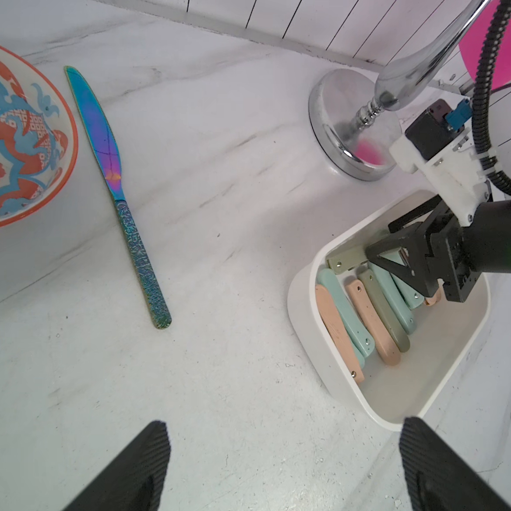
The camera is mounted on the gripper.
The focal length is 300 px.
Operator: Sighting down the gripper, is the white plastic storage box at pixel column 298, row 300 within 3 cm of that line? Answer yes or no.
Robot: No.
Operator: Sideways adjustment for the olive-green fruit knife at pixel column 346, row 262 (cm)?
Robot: Right 8.1 cm.
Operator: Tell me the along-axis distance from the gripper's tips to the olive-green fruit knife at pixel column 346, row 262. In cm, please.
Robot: Approx. 23.1 cm.
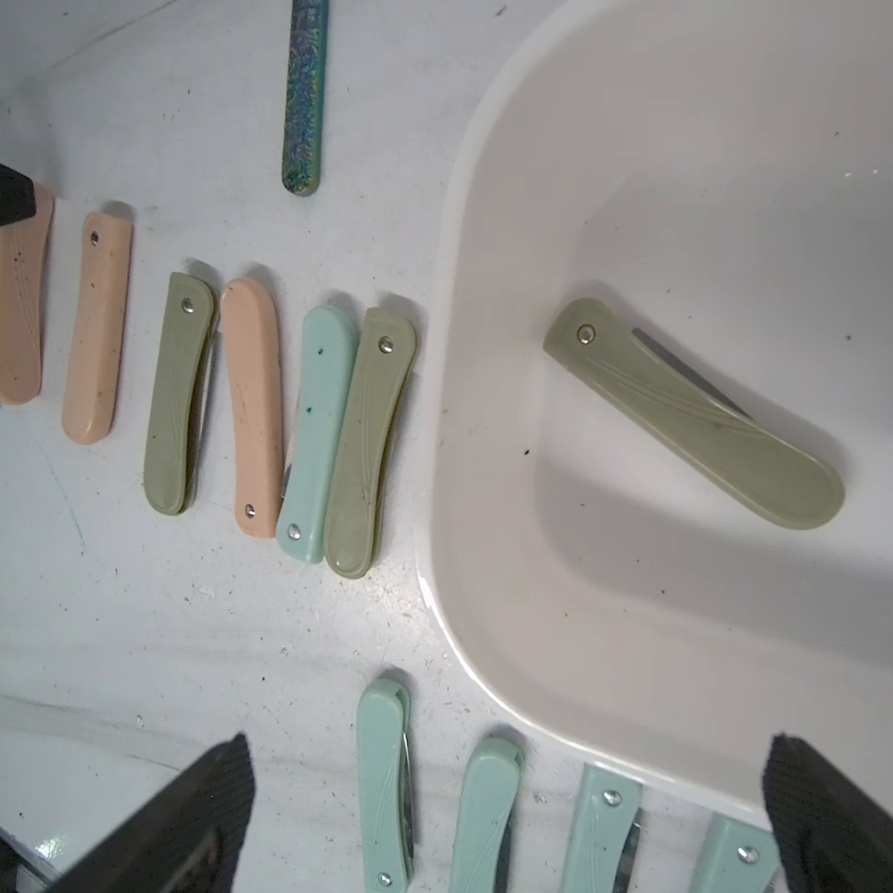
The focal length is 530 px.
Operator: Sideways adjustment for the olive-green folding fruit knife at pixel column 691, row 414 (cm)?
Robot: Right 5.8 cm.
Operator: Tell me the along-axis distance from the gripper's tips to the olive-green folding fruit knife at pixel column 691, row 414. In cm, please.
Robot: Approx. 9.7 cm.
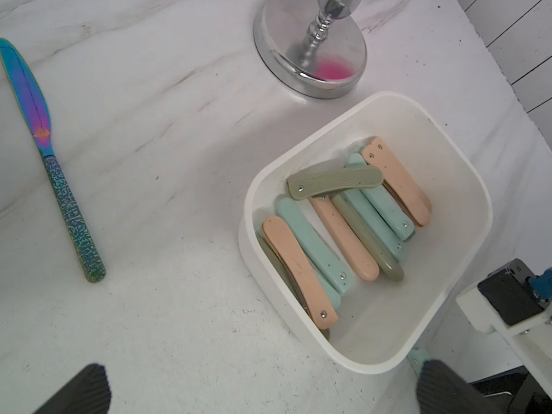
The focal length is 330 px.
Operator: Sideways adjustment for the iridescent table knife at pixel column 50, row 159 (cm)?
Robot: Left 16.1 cm.
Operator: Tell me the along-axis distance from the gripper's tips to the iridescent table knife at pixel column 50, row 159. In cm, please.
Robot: Approx. 18.3 cm.
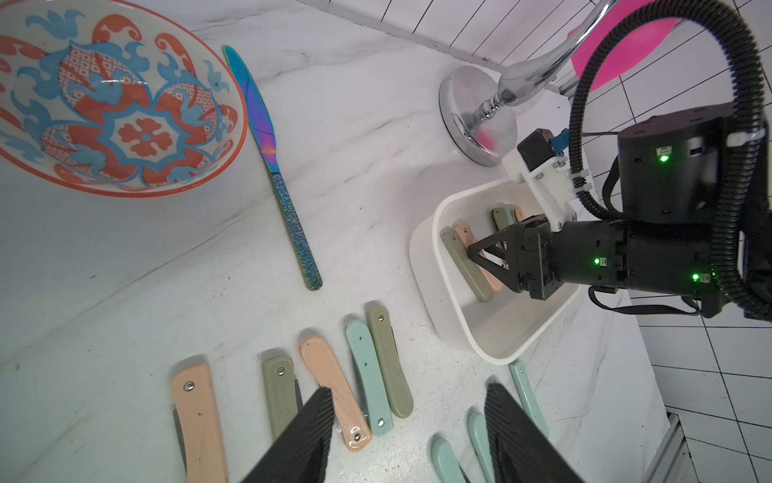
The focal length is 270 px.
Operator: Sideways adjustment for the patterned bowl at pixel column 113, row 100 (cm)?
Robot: Left 20.0 cm.
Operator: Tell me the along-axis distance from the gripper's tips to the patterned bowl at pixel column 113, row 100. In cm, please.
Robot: Approx. 14.9 cm.
